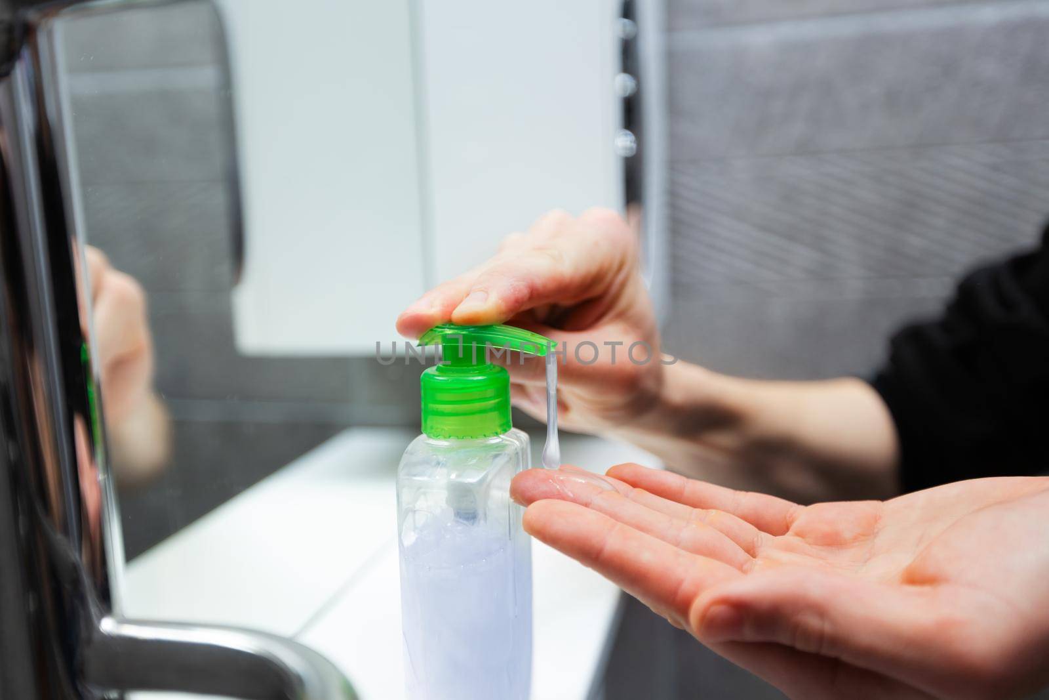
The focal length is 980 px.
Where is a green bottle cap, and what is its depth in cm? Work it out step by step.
Location: (472, 379)
Endpoints: (435, 437), (507, 325)
Span in the image = √((507 − 435)² + (437 − 325)²) = 133 px
True span ≈ 4.0 cm
Depth = focal length × true span ÷ span in the image = 980 × 4.0 ÷ 133 = 29.5 cm
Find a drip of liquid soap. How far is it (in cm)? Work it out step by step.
Location: (552, 416)
Endpoints: (552, 353), (552, 468)
Span in the image = 468 − 353 = 115 px
True span ≈ 4.0 cm
Depth = focal length × true span ÷ span in the image = 980 × 4.0 ÷ 115 = 34.1 cm
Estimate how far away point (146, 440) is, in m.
0.319
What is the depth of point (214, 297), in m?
0.357
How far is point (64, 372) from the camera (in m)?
0.247
